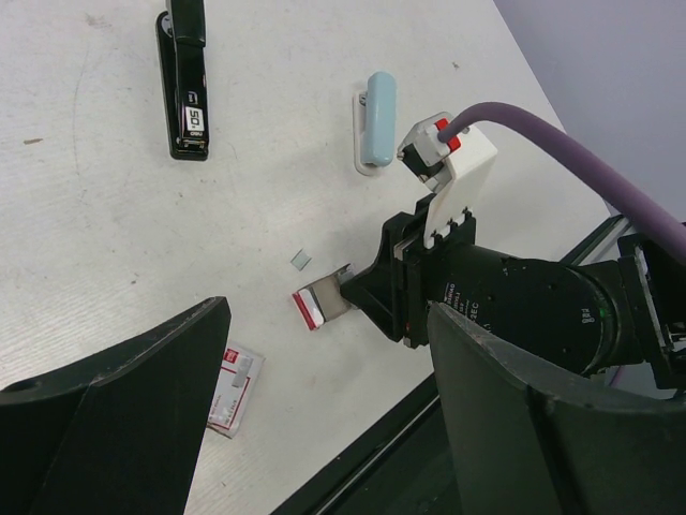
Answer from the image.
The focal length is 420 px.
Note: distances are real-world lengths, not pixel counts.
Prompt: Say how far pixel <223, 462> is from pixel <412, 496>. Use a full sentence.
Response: distance from pixel <223, 462> to pixel <412, 496> is roughly 18.4 cm

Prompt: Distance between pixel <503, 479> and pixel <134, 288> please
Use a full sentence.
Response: In the real scene, pixel <503, 479> and pixel <134, 288> are separated by 31.5 cm, point to point.

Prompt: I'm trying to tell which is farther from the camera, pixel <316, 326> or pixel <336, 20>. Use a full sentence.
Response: Of pixel <316, 326> and pixel <336, 20>, the one farther from the camera is pixel <336, 20>.

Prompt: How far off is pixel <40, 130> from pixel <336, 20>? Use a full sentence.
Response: distance from pixel <336, 20> to pixel <40, 130> is roughly 34.9 cm

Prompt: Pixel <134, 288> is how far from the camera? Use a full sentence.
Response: The camera is separated from pixel <134, 288> by 32.8 cm.

